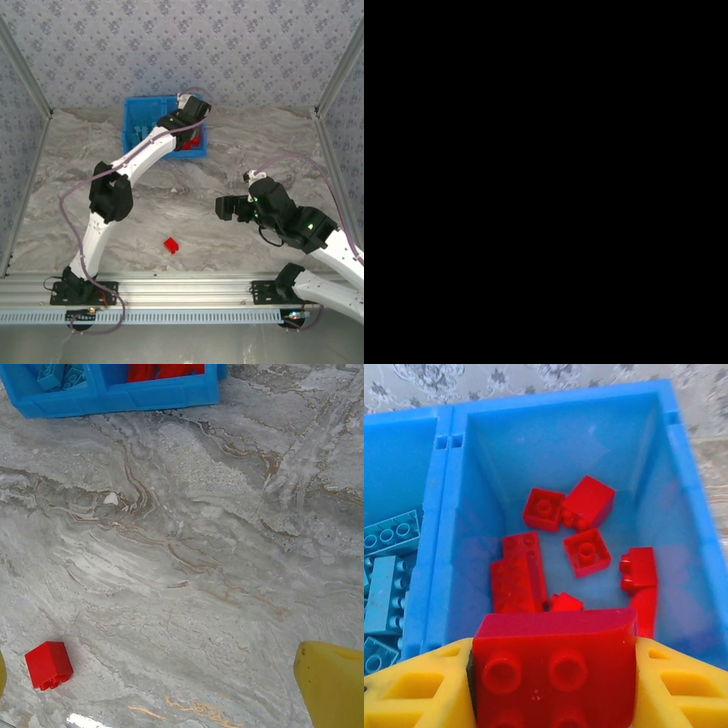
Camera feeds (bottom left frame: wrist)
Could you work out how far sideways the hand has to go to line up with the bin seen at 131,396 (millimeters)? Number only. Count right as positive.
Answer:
-19
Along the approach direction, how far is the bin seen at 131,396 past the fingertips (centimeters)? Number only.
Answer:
35.3
